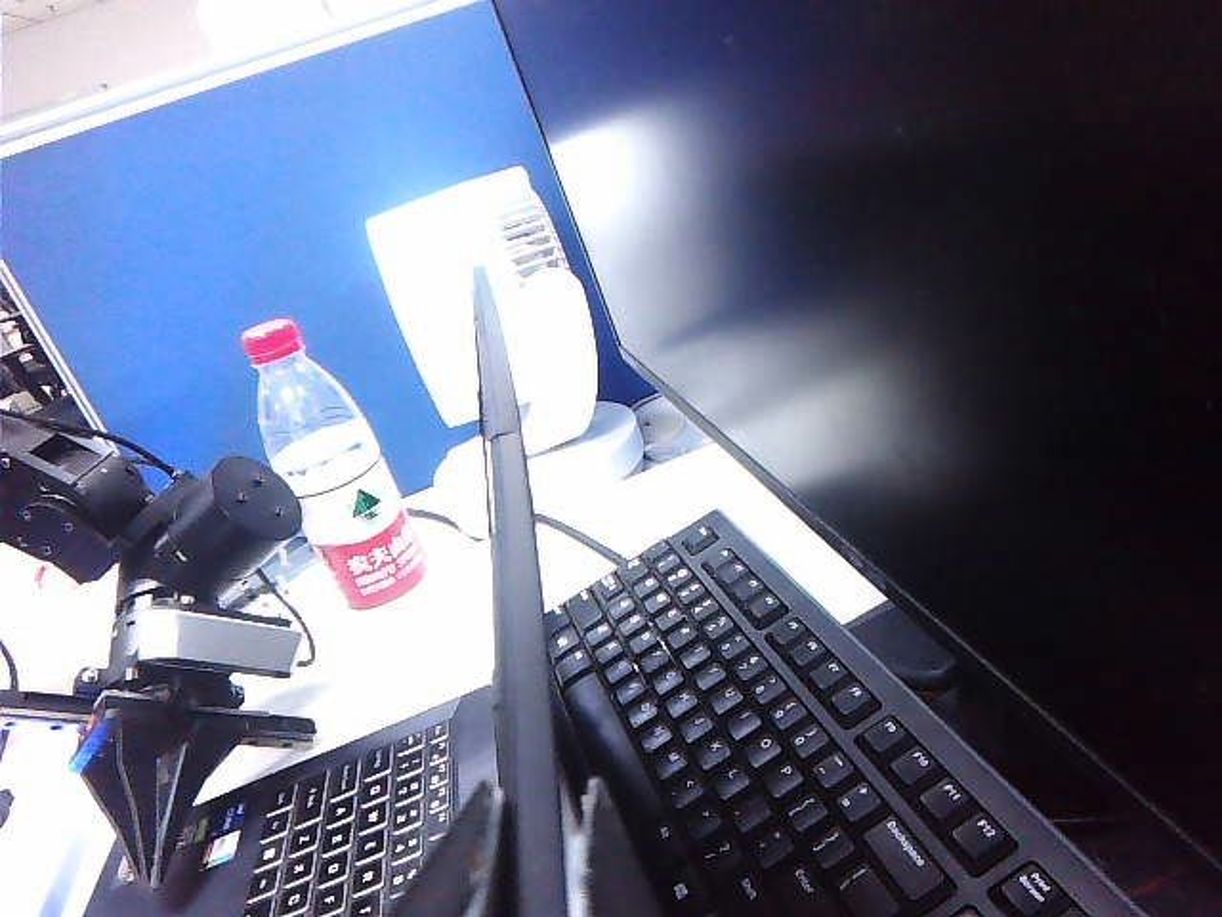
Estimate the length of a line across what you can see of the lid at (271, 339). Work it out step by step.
Physical size ≈ 3.1 cm
Opposite edges: (246, 348), (298, 331)
Apparent size = √((298 − 246)² + (348 − 331)²) = 55 px
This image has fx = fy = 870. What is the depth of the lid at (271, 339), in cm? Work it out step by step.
Depth = focal length × physical size / apparent size = 870 × 3.1 / 55 = 49.0 cm
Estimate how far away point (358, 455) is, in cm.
54.0
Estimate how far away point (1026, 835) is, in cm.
29.0
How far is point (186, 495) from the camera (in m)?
0.507
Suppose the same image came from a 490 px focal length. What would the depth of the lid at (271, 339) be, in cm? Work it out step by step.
Depth = focal length × physical size / apparent size = 490 × 3.1 / 55 = 27.6 cm
